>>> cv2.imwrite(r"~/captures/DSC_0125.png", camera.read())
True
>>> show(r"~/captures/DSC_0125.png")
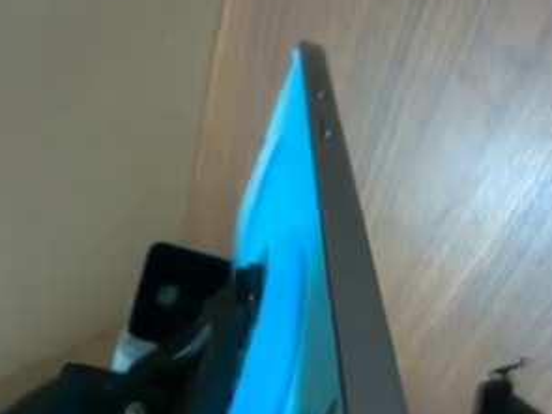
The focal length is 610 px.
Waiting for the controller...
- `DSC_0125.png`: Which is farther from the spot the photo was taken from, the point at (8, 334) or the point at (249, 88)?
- That would be the point at (8, 334).
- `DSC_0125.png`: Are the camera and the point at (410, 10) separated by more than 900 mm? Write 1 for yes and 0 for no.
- 0
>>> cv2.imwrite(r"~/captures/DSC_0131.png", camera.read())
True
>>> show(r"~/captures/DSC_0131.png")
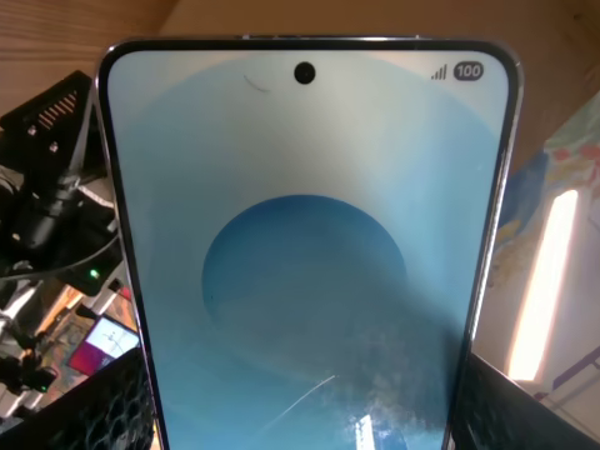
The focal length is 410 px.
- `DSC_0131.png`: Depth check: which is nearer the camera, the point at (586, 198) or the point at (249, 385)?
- I'd say the point at (249, 385).
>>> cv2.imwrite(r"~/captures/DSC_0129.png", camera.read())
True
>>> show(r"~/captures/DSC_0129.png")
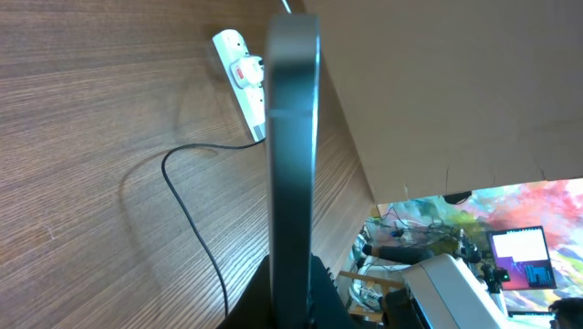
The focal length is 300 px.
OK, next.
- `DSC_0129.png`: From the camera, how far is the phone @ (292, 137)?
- Estimated at 52 mm.
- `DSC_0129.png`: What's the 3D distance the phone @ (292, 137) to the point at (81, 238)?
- 355 mm or so.
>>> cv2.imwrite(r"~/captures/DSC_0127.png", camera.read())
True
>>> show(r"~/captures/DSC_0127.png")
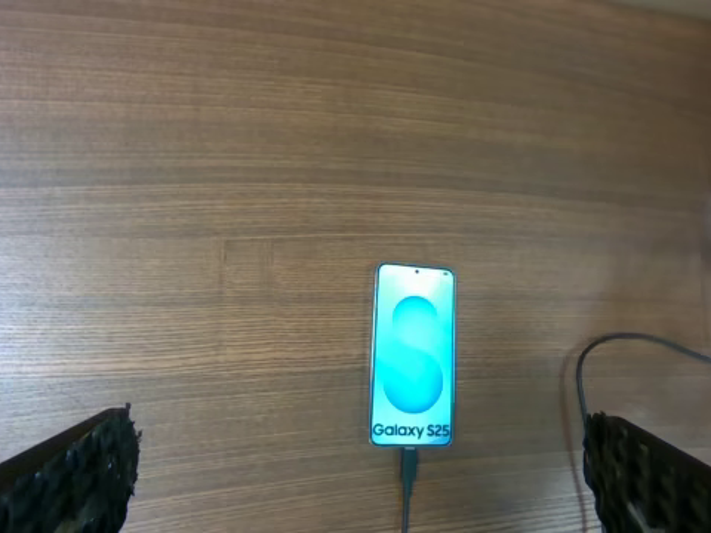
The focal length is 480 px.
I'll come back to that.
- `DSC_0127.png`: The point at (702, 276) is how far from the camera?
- The depth is 492 mm.
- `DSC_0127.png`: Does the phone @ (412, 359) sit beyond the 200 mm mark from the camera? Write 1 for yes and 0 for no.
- 1
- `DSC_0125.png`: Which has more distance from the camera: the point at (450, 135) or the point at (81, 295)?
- the point at (81, 295)
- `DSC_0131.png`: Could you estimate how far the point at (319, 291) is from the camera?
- That's 83 mm.
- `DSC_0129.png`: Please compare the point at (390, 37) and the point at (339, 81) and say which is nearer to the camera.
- The point at (390, 37), it seems.
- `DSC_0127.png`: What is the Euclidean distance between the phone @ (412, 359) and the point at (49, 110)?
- Just about 340 mm.
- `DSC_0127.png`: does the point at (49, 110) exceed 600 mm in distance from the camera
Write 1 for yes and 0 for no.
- 0
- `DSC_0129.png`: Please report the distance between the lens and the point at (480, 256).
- 2119 mm.
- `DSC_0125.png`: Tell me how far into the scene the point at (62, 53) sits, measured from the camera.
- 571 mm.
